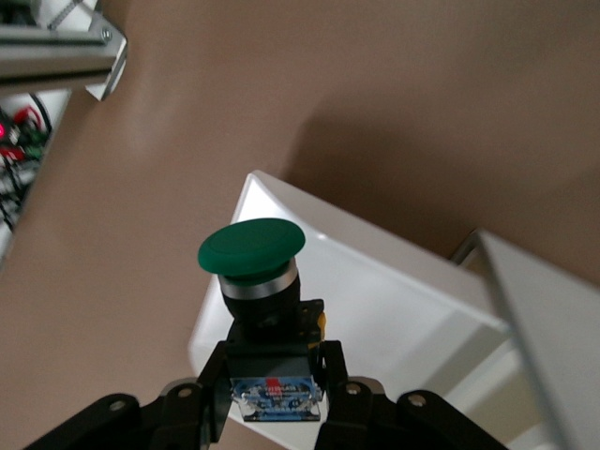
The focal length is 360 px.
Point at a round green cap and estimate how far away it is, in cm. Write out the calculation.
Location: (248, 248)
Opposite edges: (200, 248), (300, 248)
Apparent size = 300 - 200 = 100 px
Real size: about 3.5 cm
Depth = focal length * real size / apparent size = 360 * 3.5 / 100 = 12.6 cm
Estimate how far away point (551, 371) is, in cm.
20.5
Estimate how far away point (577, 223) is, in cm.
34.6
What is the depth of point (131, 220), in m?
0.470
